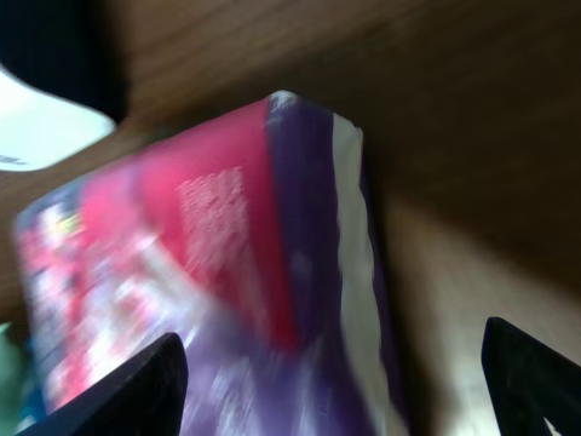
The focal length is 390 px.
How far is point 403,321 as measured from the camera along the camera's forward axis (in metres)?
0.133

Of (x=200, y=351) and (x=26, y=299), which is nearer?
(x=200, y=351)

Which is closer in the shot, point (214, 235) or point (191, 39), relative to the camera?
point (214, 235)

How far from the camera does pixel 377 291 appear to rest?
12.7 cm

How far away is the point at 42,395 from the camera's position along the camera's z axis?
0.191 meters

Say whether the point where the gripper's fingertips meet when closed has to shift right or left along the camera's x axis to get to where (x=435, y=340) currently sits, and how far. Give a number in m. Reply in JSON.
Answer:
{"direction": "right", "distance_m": 0.041}

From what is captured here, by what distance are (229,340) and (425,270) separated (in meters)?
0.066

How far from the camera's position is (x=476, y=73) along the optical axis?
115 millimetres

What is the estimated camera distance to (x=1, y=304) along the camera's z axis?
276mm

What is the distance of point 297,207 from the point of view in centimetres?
9.9

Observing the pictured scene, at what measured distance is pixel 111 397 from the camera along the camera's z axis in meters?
0.070

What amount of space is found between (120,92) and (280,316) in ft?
0.506

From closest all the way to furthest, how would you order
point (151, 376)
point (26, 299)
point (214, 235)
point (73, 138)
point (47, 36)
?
1. point (151, 376)
2. point (214, 235)
3. point (47, 36)
4. point (73, 138)
5. point (26, 299)

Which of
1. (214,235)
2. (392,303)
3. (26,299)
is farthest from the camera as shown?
(26,299)

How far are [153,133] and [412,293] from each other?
137 mm

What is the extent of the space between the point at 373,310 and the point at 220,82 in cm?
11.1

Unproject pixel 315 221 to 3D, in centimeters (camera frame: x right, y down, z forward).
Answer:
(0.7, 0.1, 10.3)

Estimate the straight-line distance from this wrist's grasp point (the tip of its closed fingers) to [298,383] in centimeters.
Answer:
1.1

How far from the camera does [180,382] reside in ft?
0.332

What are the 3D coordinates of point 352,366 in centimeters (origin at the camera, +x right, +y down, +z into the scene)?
(1.7, 4.1, 10.8)

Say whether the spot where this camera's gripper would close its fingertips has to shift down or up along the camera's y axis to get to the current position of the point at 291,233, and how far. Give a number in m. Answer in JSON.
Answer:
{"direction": "up", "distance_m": 0.031}

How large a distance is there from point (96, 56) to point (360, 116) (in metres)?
0.138

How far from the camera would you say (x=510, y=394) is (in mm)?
80

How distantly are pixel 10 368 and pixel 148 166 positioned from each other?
0.605ft

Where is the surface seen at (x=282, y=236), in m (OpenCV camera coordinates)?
(-0.002, 0.005, 0.099)

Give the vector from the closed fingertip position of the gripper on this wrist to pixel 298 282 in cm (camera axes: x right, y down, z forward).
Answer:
(-0.6, -1.8, 0.4)

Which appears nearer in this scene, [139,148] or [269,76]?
[269,76]
